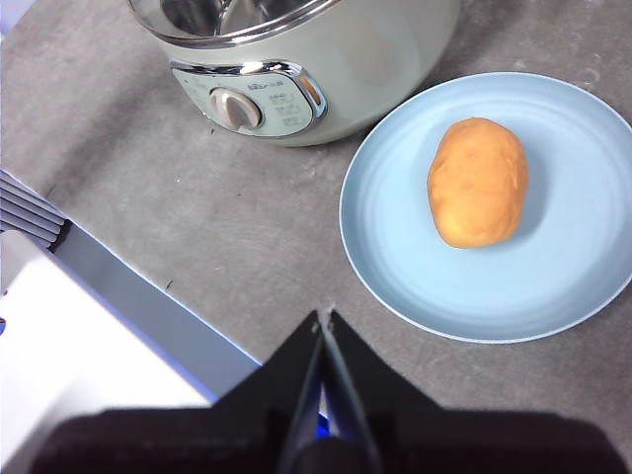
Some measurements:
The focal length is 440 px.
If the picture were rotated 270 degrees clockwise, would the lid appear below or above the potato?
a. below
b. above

a.

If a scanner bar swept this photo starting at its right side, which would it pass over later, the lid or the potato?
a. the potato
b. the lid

b.

